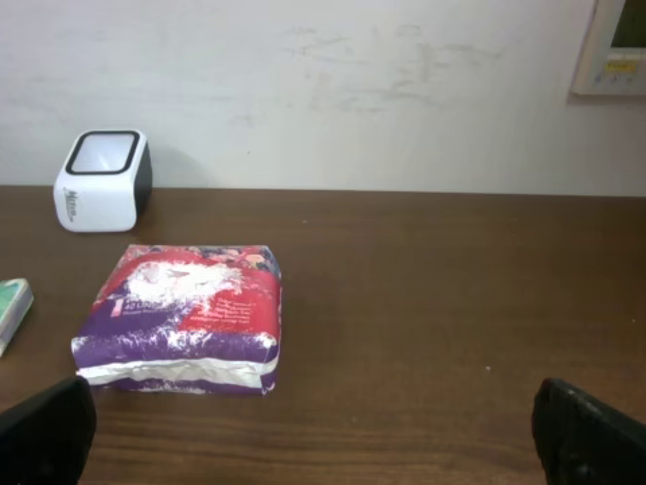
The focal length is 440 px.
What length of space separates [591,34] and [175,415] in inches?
24.14

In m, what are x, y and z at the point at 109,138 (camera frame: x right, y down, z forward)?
(-0.267, -0.131, 0.535)

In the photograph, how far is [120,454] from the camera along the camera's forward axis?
262 mm

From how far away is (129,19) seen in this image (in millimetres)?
520

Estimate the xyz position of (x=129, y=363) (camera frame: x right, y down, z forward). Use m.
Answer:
(-0.126, 0.079, 0.280)

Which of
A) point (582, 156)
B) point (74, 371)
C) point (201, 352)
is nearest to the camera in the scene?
point (201, 352)

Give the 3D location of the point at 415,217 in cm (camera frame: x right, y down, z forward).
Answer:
(11.8, -3.2, 56.5)

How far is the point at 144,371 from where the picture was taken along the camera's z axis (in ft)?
0.931

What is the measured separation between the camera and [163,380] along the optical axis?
290 millimetres

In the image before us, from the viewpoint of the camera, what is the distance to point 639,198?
0.648 m

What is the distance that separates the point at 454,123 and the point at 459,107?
0.022 m

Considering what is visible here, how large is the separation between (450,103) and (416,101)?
4.5cm

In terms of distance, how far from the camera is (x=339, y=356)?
1.129 ft

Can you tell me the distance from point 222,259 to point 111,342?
107mm

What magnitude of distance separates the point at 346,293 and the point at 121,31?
425 mm

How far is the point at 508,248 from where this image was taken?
0.505 meters

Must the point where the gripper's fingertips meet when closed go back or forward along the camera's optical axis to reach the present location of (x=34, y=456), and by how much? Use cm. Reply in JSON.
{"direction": "back", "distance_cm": 2.0}

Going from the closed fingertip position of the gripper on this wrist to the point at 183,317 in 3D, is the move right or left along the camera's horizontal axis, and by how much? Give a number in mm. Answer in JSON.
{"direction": "left", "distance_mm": 89}

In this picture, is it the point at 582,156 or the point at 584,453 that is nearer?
the point at 584,453

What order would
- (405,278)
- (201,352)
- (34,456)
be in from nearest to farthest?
(34,456) → (201,352) → (405,278)

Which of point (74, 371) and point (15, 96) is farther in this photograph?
point (15, 96)

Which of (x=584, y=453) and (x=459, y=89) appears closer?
(x=584, y=453)

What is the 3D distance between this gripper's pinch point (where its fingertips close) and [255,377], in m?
0.199

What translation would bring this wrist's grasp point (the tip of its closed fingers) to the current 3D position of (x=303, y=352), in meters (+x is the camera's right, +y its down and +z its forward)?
(-0.012, 0.052, 0.251)

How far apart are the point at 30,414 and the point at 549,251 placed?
0.529 meters

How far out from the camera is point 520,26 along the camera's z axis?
1.754ft

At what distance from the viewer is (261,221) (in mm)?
543
